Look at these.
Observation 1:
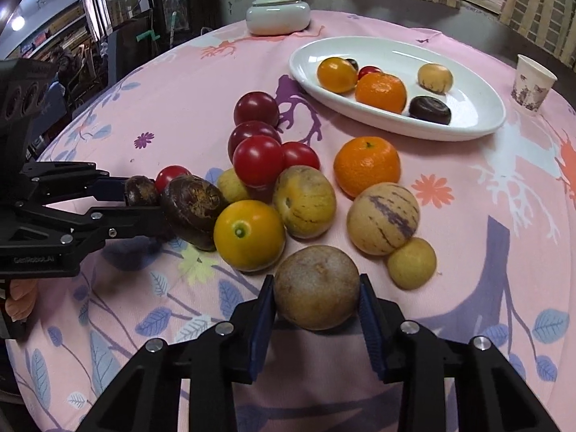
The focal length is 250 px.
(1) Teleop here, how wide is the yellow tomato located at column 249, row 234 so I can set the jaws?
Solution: 0.038 m
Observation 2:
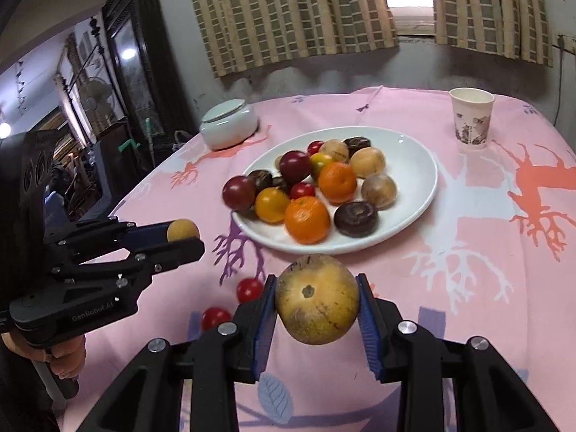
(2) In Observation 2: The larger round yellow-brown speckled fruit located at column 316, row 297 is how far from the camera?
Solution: 0.094 m
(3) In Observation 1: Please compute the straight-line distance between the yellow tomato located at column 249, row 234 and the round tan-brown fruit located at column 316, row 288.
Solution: 0.043 m
